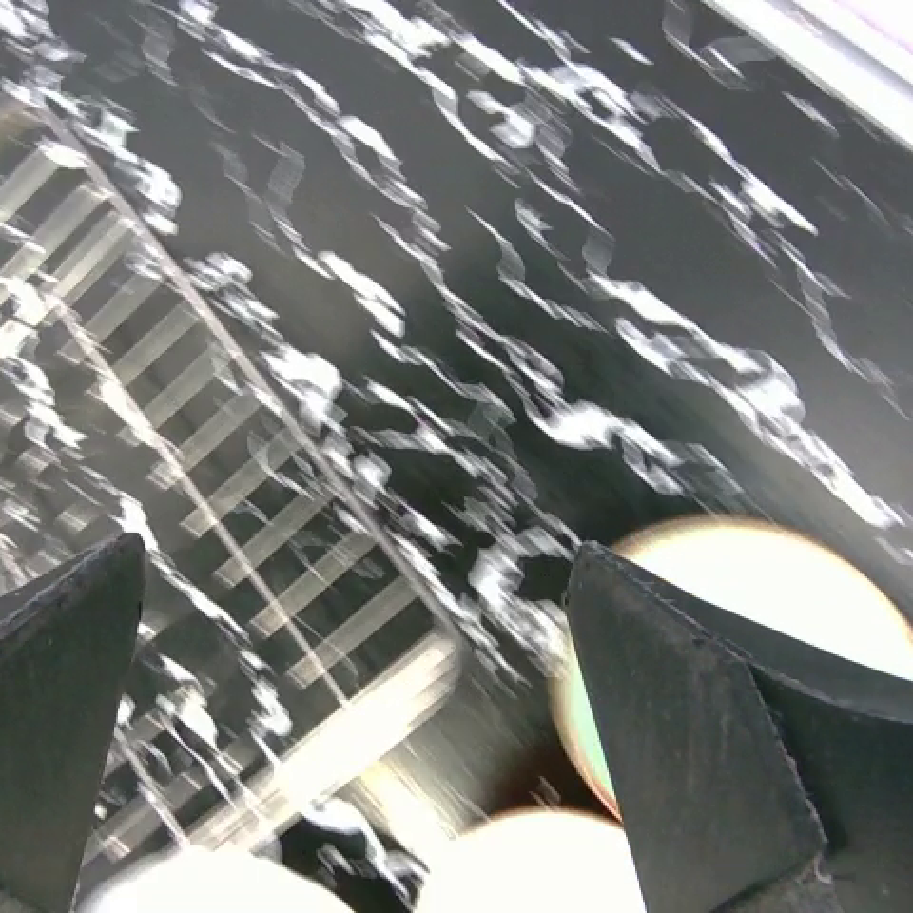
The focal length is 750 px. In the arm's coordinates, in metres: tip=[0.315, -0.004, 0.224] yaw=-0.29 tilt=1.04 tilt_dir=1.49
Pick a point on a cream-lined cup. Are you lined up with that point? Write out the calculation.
Cream-lined cup: pixel (761, 571)
Going straight down, the gripper lands at: (507, 560)
Gap right in the image: about 0.099 m
Gap up in the image: about -0.005 m
Image right, in the arm's axes = (cos(yaw), sin(yaw)) = (cos(-0.29), sin(-0.29)) = (0.958, -0.286)
Image up, in the arm's axes = (-sin(yaw), cos(yaw)) = (0.286, 0.958)
Move = gap right * image right + gap up * image up = 0.099 * (0.958, -0.286) + (-0.005) * (0.286, 0.958) = (0.093, -0.033) m
Goal = tip + move = (0.315, -0.004) + (0.093, -0.033) = (0.408, -0.037) m
Length of the move = sqrt(0.093^2 + (-0.033)^2) = 0.099 m
Lined up (within 0.02 m)? 0.099 >= 0.02, so no
